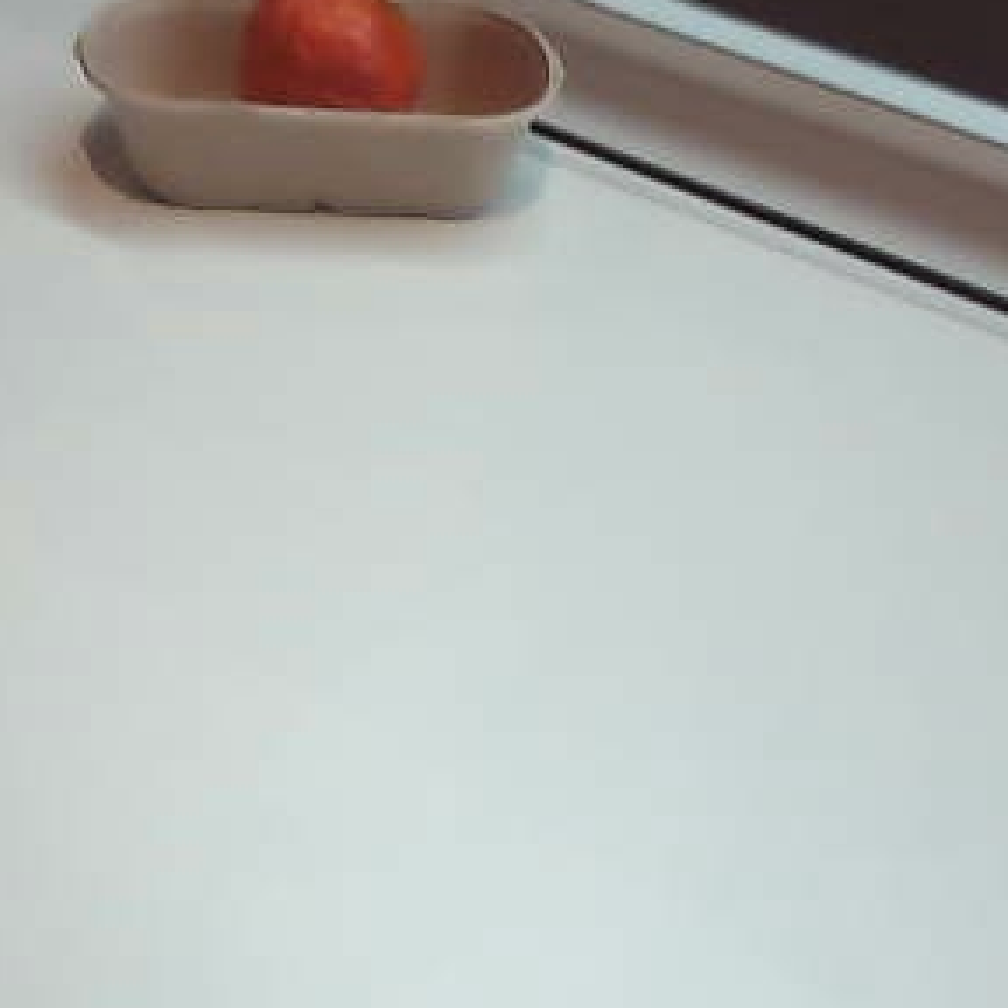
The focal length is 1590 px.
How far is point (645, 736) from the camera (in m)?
0.450
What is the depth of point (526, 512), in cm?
51.8
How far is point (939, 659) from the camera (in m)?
0.482
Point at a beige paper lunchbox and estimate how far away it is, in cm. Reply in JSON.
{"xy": [204, 145], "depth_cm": 61.6}
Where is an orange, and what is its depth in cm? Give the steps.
Position in the image: (327, 36)
Edges: (241, 36), (419, 44)
Size in pixels = sqrt((419 - 241)^2 + (44 - 36)^2) = 178 px
Physical size ≈ 7.1 cm
Depth = focal length * physical size / size in pixels = 1590 * 7.1 / 178 = 63.4 cm
